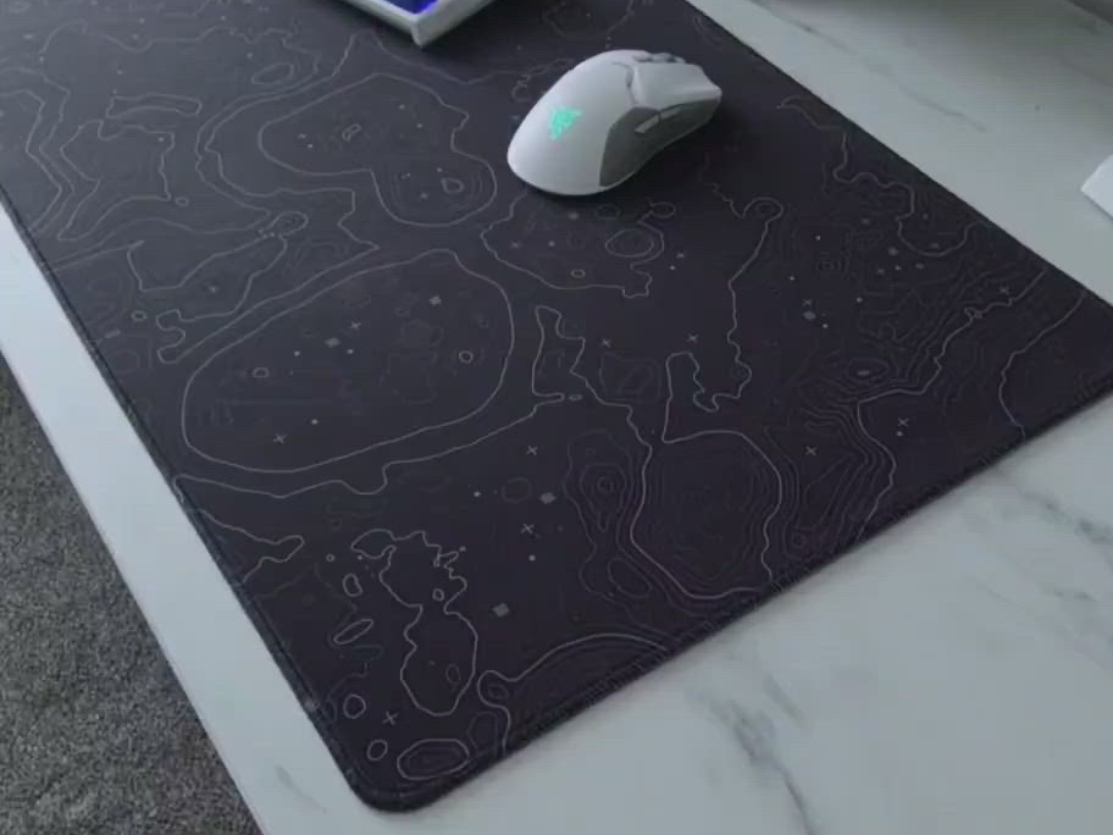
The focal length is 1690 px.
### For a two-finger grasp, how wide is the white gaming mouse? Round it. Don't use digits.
Six centimetres

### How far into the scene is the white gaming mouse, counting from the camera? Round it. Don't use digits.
Eighty centimetres

